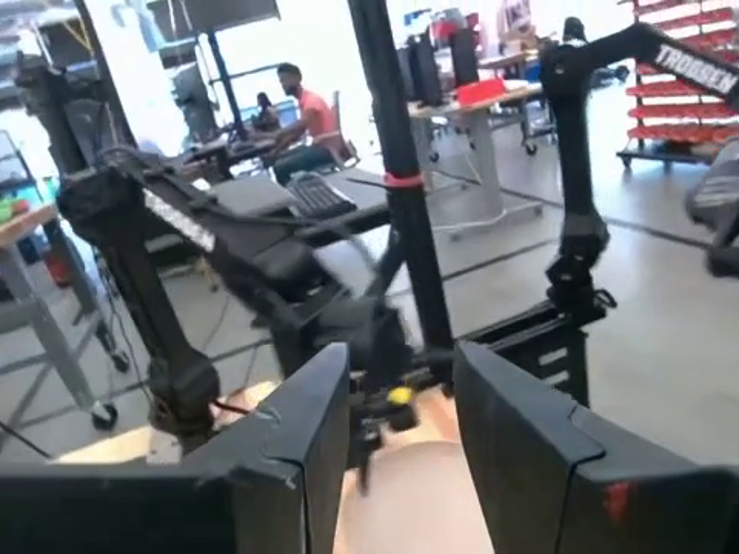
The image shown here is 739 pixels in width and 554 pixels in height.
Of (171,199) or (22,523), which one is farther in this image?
(171,199)

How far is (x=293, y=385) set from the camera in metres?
0.08

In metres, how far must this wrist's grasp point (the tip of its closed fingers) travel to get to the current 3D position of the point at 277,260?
0.34

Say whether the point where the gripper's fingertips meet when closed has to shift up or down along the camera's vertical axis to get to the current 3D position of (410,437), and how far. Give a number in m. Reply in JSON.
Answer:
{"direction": "down", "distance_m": 0.194}

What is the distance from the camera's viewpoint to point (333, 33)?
14.685 feet

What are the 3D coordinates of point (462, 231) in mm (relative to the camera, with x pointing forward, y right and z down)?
(3815, 706, -345)

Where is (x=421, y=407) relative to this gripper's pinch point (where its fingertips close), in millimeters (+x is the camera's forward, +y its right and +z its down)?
(611, 66, 168)

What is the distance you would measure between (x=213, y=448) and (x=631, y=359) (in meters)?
2.28

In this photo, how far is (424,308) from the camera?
70.2cm

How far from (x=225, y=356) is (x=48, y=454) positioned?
907 millimetres

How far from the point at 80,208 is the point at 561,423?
1.813 ft

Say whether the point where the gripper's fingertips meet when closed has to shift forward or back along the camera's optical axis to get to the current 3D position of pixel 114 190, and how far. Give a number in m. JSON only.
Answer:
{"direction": "forward", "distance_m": 0.385}

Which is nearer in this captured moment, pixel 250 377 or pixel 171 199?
pixel 171 199

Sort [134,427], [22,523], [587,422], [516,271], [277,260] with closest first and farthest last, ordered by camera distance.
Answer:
[22,523], [587,422], [277,260], [134,427], [516,271]

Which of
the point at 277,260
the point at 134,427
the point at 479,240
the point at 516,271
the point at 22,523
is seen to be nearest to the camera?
the point at 22,523

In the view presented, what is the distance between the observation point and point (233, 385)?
2405 millimetres

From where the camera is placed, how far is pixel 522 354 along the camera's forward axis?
31.62 inches

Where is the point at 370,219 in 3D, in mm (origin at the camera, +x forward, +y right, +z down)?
(1249, 1, -144)

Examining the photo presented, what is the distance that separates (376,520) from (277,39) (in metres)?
4.56

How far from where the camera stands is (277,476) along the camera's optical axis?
5.1 centimetres

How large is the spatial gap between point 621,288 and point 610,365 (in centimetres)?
68.4

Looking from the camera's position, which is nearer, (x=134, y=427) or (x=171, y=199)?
(x=171, y=199)

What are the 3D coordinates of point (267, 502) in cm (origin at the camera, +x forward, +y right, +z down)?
(4.1, -0.9, 1.9)

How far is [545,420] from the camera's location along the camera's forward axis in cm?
7.1

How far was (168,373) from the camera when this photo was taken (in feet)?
1.99

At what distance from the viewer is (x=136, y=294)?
57.3 cm

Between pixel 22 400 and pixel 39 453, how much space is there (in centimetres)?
67.5
